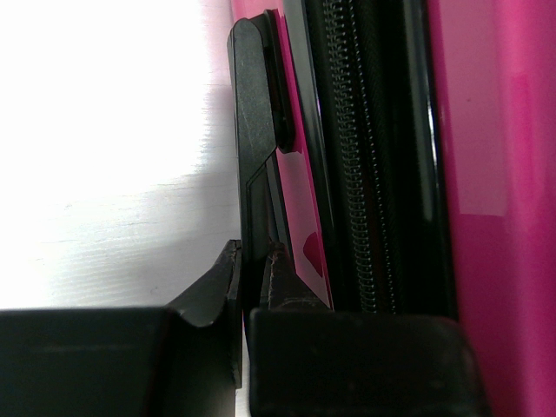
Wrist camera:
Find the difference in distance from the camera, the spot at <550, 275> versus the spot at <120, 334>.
0.040 m
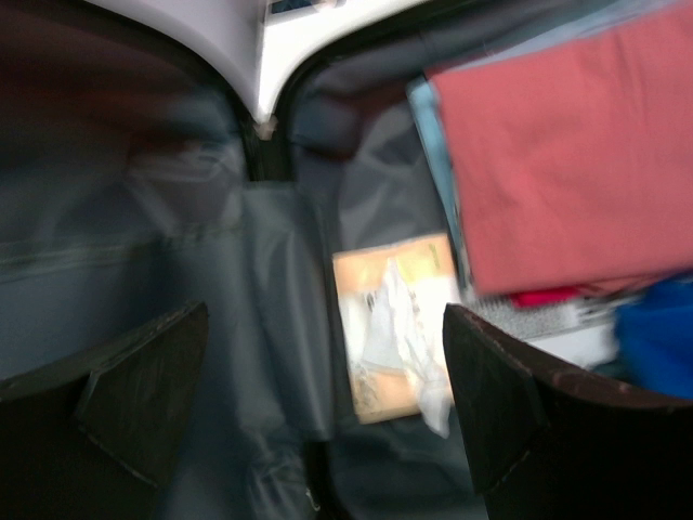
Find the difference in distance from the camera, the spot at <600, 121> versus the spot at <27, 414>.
0.203 m
